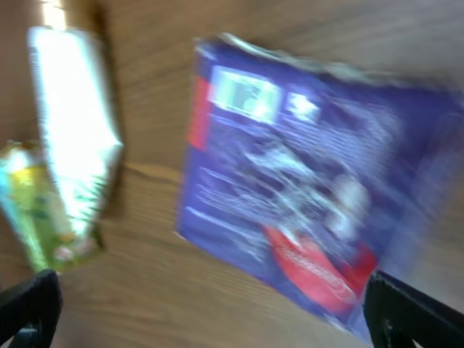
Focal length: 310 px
Operator: If a perception system reported the packet located at (x=23, y=192)'s side relative to the gripper in the camera view without error, which side would it report, right or left?
Robot: left
Operator: Which side should I shove the packet located at (x=23, y=192) from, right or left, so it slides out of the frame across the closer side edge?
Robot: right
